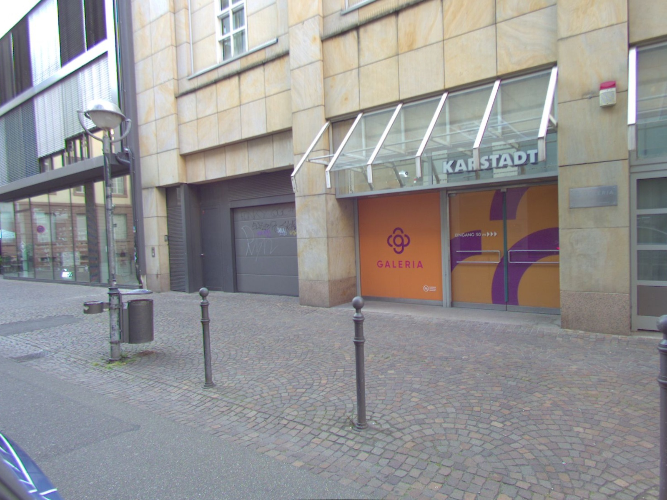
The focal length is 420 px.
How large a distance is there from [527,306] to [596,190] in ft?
7.95

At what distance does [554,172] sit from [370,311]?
4.05m

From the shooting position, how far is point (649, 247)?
223 inches

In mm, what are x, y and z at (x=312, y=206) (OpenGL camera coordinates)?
(-438, 894, -8839)

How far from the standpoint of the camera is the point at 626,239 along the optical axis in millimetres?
5536

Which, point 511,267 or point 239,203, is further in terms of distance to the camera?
point 239,203

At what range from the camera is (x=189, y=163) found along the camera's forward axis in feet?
38.7

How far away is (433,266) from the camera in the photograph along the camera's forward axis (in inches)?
329

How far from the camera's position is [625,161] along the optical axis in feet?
18.0

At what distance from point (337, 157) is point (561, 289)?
4.90 metres

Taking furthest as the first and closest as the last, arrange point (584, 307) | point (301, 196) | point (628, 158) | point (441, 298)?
point (301, 196)
point (441, 298)
point (584, 307)
point (628, 158)

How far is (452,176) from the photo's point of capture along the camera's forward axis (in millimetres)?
7336

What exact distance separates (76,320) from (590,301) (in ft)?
31.8

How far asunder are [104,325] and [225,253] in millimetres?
3934

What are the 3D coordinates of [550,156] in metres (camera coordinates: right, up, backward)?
(3.25, 1.37, -6.16)

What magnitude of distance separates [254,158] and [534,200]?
638 centimetres

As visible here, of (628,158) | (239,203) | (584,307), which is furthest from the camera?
(239,203)

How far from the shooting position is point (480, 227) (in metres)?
7.78

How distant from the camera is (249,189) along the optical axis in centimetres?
1099

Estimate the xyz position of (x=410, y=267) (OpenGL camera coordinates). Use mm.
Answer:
(1616, -353, -8678)

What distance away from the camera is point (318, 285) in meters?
8.85

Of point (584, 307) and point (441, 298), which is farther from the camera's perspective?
point (441, 298)

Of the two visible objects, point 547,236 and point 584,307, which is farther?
point 547,236
